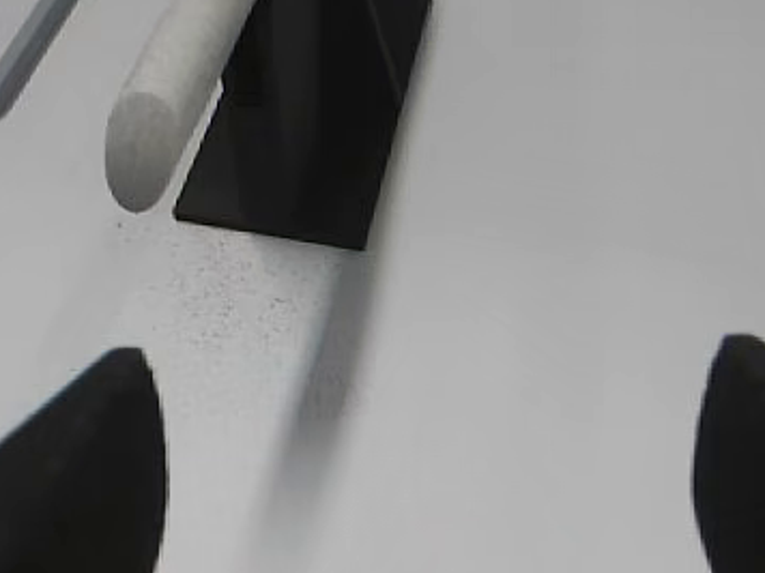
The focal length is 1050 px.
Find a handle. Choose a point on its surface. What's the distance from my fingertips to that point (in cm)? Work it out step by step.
Where the fingertips would meet: pixel (439, 428), depth ≈ 12.1 cm
Handle: pixel (175, 76), depth ≈ 26.9 cm
Ahead = object depth - fingertip depth = 26.9 - 12.1 = 14.8 cm
Right of the fingertips ≈ -6.9 cm
Down from the fingertips ≈ -5.9 cm
Distance = √(ahead² + right² + down²) = √(14.8² + (-6.9)² + (-5.9)²) = 17.4 cm
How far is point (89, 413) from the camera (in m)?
0.10
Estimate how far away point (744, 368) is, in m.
0.11
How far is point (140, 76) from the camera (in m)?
0.27
